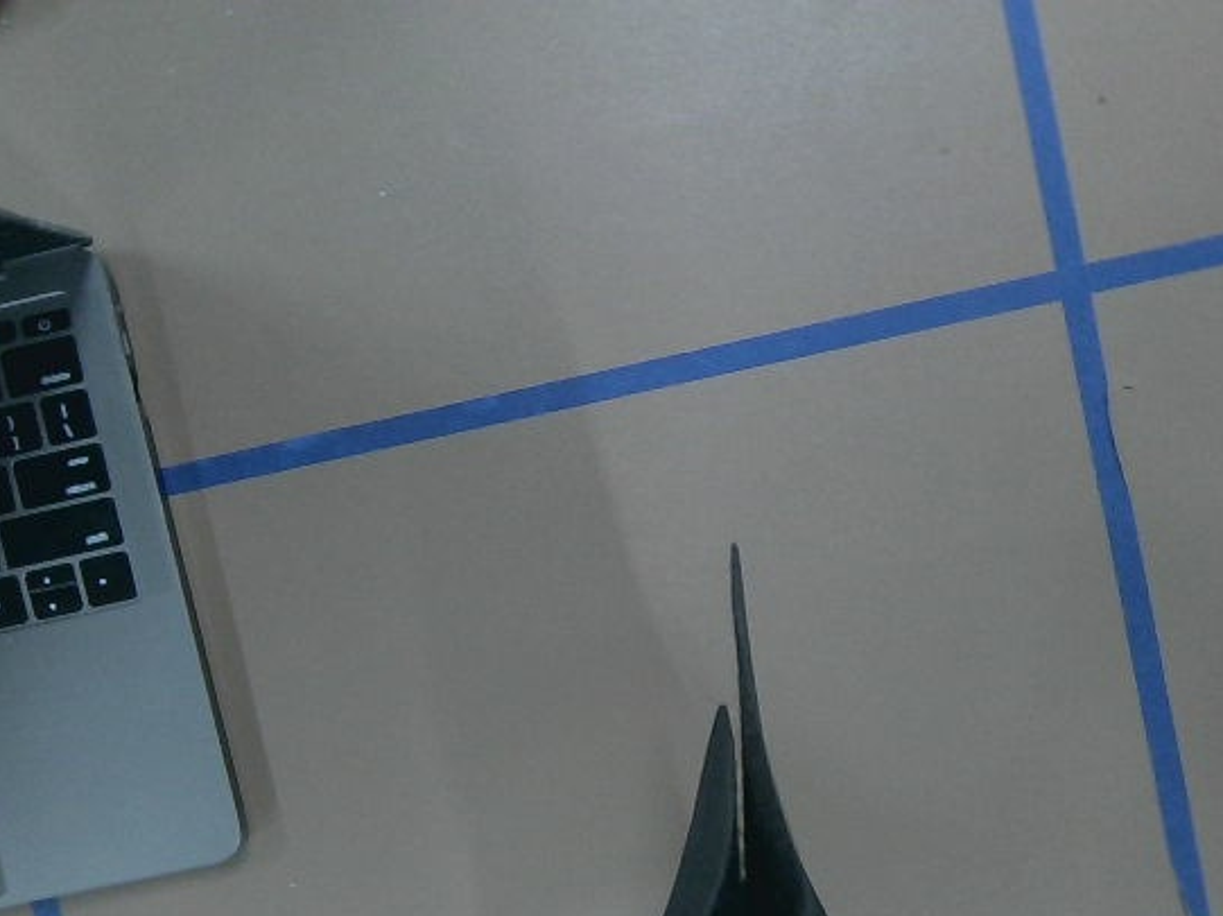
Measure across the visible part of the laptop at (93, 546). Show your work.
True size ≈ 21.5 cm
Edges: (93, 254), (93, 887)
Size in the image = 887 − 254 = 633 px
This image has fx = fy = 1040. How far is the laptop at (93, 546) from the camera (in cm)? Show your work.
Distance from the camera = focal length × true size ÷ size in the image = 1040 × 21.5 ÷ 633 = 35.3 cm
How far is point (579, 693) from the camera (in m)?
0.36
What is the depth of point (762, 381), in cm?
35.1
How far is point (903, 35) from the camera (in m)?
0.34
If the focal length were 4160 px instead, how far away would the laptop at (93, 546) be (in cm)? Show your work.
Distance from the camera = focal length × true size ÷ size in the image = 4160 × 21.5 ÷ 633 = 141.3 cm
